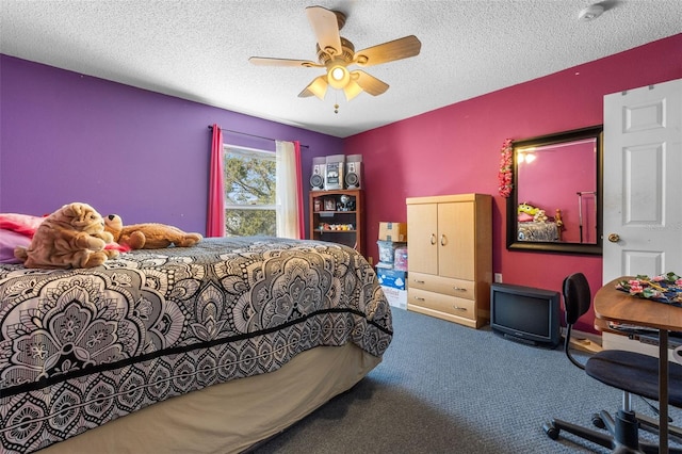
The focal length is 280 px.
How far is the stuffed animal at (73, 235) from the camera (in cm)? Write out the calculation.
Opposite edges: (14, 252), (119, 252)
True span ~ 40.0 cm
Span in the image = 119 - 14 = 105 px
Depth = focal length * true span / span in the image = 280 * 40.0 / 105 = 106.7 cm
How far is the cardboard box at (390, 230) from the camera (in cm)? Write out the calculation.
Opposite edges: (378, 232), (407, 232)
True span ~ 36.6 cm
Span in the image = 407 - 378 = 29 px
Depth = focal length * true span / span in the image = 280 * 36.6 / 29 = 353.4 cm
